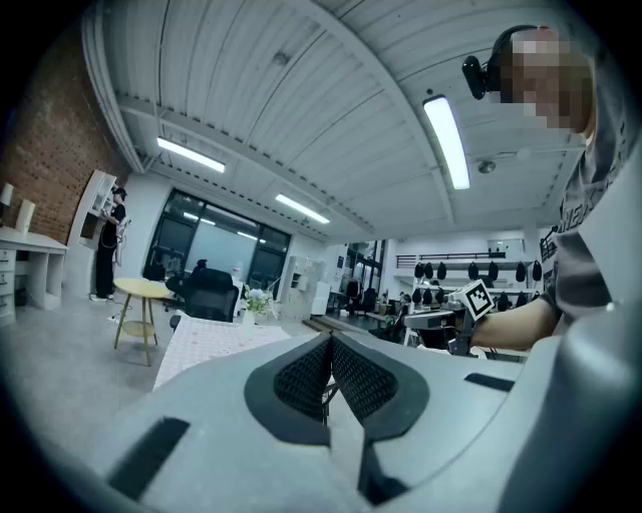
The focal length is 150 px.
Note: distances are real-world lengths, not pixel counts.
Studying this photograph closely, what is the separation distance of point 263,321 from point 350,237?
3.396 metres

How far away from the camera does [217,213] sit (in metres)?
3.458

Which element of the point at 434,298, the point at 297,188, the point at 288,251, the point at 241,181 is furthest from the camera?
the point at 288,251

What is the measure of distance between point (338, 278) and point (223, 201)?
4539 mm

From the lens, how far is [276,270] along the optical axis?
446.8 cm

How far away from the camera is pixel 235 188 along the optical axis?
315.4 cm

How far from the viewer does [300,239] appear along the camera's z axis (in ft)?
15.704

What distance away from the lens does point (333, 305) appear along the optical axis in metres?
5.433

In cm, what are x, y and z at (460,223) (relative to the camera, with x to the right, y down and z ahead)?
(269.2, -66.2, 241.0)

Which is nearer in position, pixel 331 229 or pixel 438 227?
pixel 438 227

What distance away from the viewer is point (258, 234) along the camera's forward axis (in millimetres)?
4218

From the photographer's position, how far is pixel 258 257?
4.136 m

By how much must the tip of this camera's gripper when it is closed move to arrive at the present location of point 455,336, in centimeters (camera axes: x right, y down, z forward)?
(26.1, 11.1, 12.6)

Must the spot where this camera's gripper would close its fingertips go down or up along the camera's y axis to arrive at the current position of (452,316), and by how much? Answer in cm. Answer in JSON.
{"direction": "down", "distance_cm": 6.6}

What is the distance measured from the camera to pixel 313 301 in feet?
14.554

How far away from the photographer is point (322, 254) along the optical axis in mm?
5314

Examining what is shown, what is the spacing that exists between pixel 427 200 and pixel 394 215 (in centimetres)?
85.5

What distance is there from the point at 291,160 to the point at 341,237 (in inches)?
120.60

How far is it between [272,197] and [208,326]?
10.709 ft

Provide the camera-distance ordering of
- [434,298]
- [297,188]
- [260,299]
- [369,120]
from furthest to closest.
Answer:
[297,188], [434,298], [369,120], [260,299]

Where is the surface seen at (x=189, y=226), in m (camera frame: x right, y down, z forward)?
(-3.381, -0.745, 2.976)

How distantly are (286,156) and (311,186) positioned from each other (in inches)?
29.10

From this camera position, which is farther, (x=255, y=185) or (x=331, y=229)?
(x=331, y=229)

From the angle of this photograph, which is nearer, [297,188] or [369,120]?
[369,120]

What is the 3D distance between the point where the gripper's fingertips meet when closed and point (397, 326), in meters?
3.010

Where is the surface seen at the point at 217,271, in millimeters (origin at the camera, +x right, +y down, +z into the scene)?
(-1036, 135, 1267)

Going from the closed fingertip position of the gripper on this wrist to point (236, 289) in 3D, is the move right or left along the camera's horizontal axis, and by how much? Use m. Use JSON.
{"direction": "left", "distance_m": 0.916}
